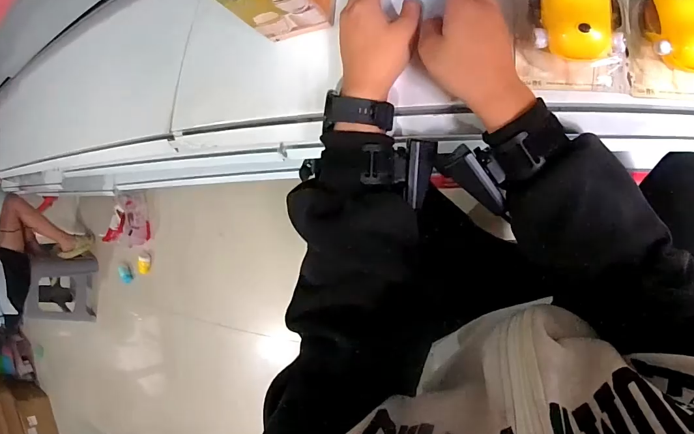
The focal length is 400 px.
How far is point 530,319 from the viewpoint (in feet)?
0.885

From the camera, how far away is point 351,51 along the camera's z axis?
352mm

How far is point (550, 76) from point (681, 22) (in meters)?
0.139

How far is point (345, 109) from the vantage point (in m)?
0.350

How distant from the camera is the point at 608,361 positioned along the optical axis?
223mm

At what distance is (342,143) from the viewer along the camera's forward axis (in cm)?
35.7

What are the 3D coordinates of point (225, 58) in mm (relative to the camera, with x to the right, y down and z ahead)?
(-168, -198, 479)

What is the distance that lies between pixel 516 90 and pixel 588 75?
8.4 cm

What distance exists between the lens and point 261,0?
36.1 centimetres

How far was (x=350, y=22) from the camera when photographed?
0.349m

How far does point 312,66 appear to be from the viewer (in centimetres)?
43.0

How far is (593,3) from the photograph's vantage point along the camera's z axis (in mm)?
253

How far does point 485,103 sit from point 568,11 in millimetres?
112

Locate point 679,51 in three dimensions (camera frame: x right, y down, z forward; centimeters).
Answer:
(27.2, -14.1, 22.9)

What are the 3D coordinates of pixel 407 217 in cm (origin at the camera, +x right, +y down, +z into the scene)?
(5.1, 0.1, 33.4)
